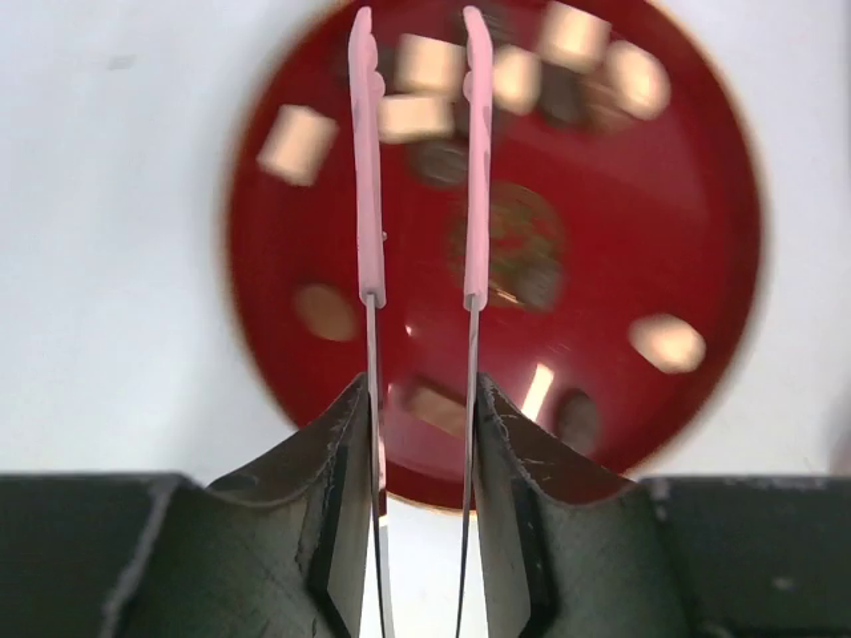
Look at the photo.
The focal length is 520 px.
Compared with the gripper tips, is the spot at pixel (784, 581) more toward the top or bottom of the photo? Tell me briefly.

The spot at pixel (784, 581) is nearer the bottom of the photo than the gripper tips.

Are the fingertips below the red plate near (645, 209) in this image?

Yes.

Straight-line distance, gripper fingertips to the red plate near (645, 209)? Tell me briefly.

Close to 21.9 cm.

